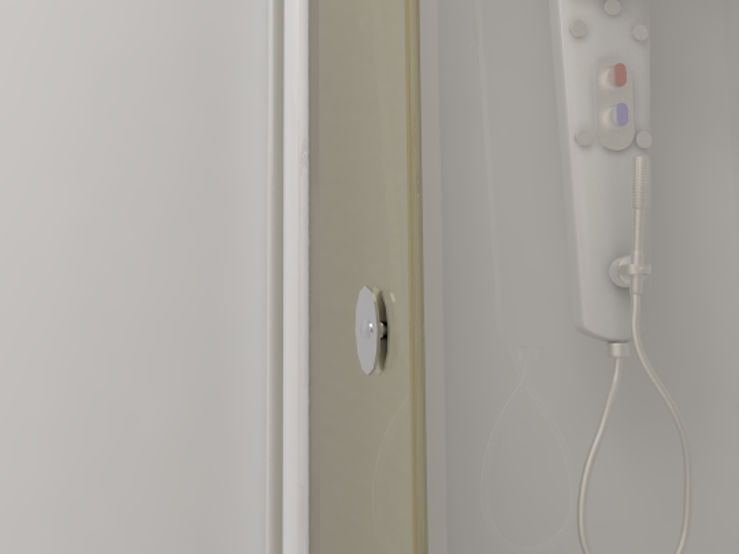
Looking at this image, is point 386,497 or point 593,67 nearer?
point 386,497

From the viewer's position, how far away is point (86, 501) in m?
1.92

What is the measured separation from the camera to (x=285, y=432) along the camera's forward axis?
5.44 feet

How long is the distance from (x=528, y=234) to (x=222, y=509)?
2.30 ft

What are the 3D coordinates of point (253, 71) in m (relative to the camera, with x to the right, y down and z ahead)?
(-0.20, -0.35, 2.05)

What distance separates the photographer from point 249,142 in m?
2.04

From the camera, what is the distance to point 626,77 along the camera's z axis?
1969 mm

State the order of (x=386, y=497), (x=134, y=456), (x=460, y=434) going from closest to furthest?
1. (x=386, y=497)
2. (x=134, y=456)
3. (x=460, y=434)

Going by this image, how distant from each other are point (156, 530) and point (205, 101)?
2.31ft

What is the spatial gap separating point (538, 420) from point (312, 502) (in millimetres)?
609

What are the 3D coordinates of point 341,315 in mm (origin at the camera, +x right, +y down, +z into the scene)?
(-37, 49, 1580)

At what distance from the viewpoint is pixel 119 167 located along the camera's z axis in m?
1.97

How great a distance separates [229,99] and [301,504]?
0.74m

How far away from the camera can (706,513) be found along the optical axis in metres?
2.18

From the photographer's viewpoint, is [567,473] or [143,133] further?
[567,473]

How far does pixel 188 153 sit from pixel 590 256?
26.6 inches

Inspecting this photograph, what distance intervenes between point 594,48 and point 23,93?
935 mm

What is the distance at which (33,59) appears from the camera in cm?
195

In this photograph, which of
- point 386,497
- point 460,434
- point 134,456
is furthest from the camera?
point 460,434

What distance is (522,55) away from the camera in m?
2.16

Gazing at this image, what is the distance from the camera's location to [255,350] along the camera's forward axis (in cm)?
201

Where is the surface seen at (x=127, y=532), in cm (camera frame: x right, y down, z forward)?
(-38, 40, 193)

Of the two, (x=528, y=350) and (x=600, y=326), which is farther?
(x=528, y=350)
